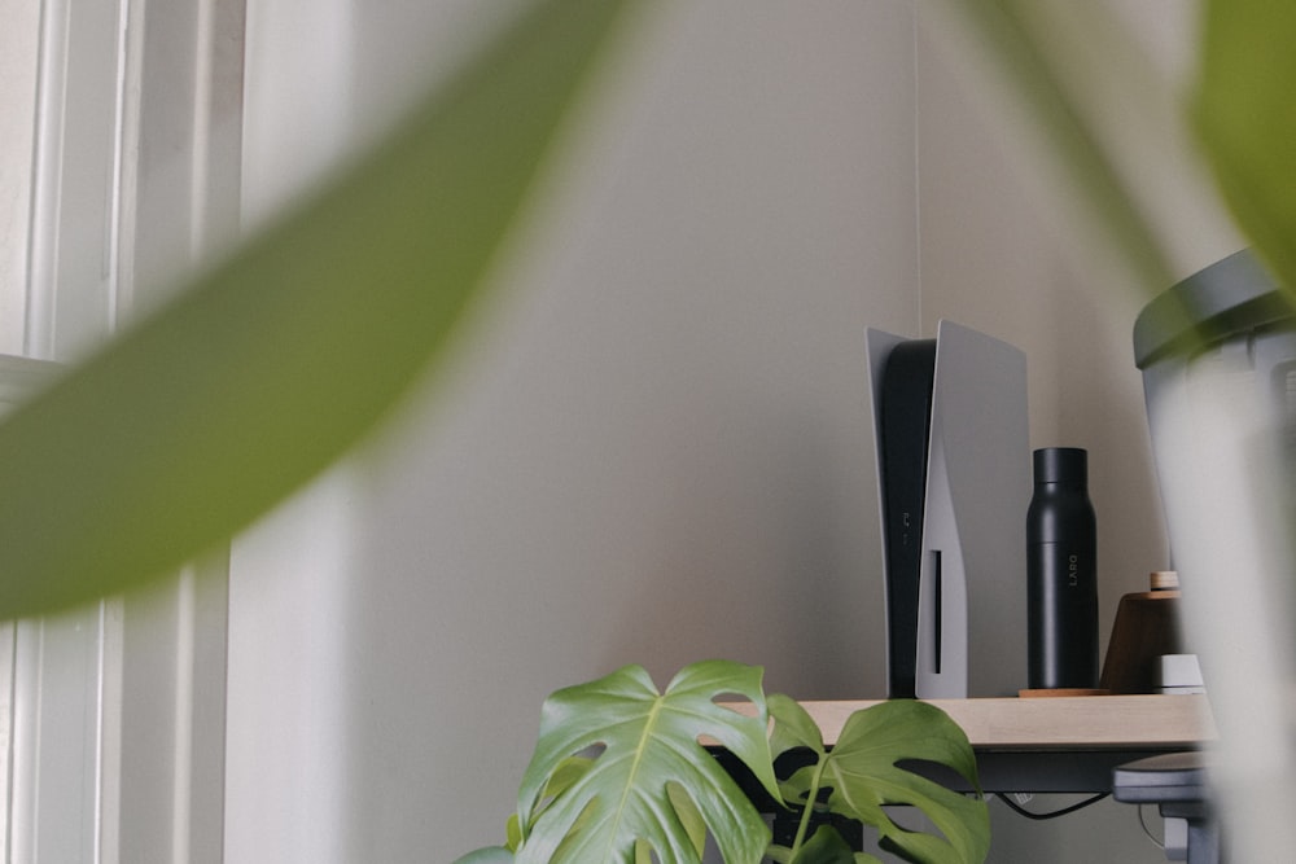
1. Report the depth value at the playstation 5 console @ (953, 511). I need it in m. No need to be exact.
Maybe 2.14 metres.
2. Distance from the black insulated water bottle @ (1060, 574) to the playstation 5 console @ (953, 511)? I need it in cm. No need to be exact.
They're about 14 centimetres apart.
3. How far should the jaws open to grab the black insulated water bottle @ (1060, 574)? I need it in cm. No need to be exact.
Something like 7 centimetres.
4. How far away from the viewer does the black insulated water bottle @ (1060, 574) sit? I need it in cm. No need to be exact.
That's 206 centimetres.
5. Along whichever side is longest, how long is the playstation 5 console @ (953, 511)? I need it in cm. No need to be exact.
Approximately 39 centimetres.
